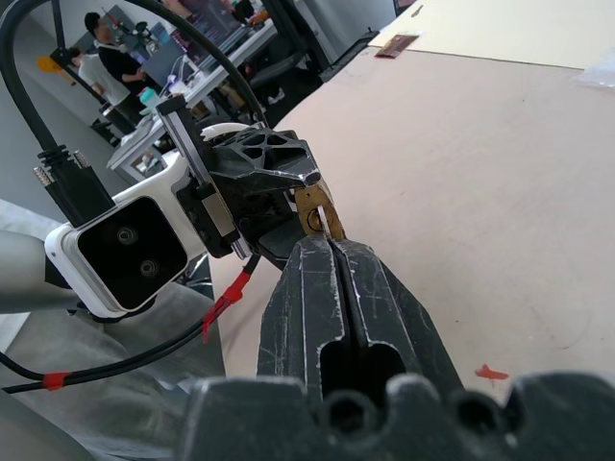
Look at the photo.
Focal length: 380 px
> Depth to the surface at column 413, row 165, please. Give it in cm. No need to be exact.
About 35 centimeters.
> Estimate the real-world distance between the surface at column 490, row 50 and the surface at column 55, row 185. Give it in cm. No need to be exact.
It's about 43 centimeters.
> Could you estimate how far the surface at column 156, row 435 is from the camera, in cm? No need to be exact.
The depth is 64 centimeters.
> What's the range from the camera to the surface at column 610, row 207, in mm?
Roughly 211 millimeters from the viewpoint.
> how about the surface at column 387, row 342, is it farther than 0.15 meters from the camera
no
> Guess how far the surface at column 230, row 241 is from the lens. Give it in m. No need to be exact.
I'd estimate 0.18 meters.
